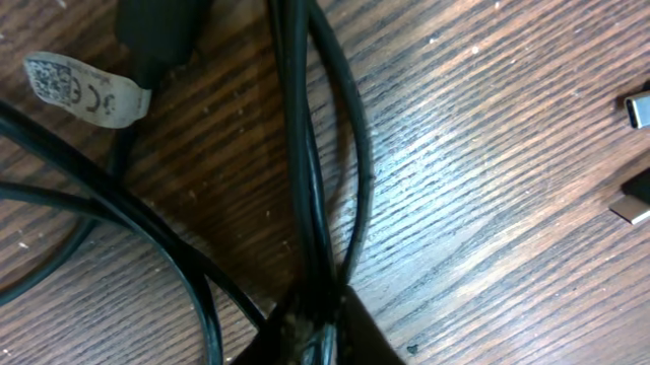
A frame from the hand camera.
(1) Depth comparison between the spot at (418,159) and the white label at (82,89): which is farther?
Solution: spot at (418,159)
